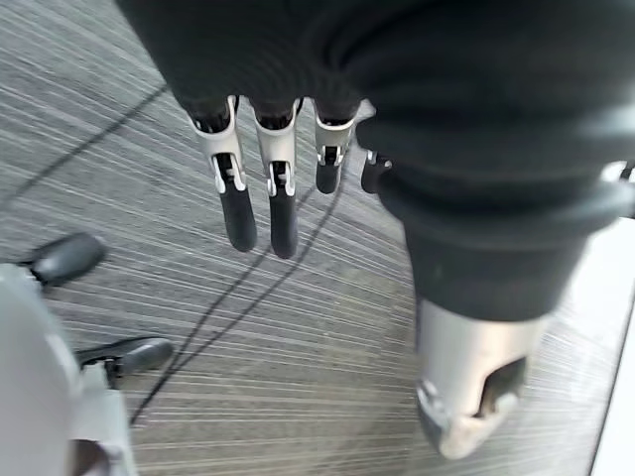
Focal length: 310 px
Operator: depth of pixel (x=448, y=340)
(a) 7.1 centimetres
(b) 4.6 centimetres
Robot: a
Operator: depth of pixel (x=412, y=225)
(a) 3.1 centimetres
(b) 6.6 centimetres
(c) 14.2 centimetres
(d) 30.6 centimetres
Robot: b
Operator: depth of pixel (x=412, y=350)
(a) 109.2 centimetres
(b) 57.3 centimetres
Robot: a
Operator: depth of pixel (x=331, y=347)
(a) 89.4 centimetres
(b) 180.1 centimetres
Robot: a
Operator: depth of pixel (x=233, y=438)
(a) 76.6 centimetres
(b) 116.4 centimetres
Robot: a
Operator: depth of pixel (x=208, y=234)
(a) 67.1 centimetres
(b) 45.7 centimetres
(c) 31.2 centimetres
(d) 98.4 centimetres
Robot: a
